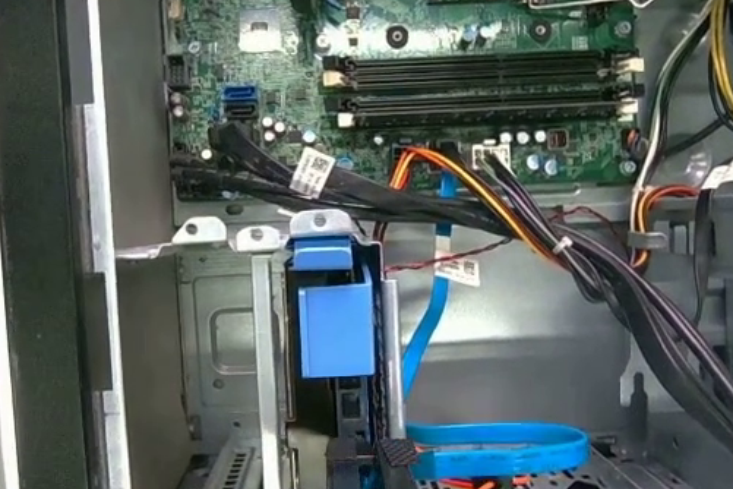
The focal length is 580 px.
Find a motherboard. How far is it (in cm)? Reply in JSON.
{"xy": [357, 22], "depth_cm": 29.9}
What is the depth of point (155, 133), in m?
0.269
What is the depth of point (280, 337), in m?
0.169
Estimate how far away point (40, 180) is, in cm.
14.6
